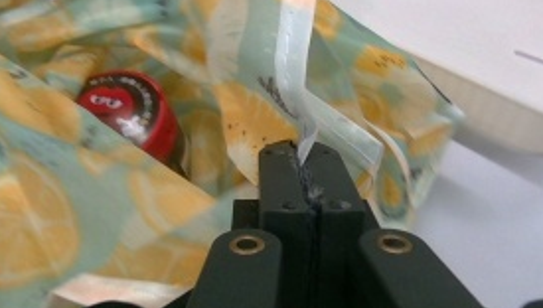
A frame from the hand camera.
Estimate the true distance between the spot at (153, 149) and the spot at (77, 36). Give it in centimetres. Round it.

7

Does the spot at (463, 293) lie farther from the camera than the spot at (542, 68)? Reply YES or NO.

NO

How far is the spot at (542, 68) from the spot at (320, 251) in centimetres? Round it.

25

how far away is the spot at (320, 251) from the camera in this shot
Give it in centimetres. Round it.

8

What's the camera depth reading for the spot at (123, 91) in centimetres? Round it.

20

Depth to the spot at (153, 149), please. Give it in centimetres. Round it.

19

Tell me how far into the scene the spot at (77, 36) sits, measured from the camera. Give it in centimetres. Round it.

21

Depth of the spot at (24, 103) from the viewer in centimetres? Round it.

17

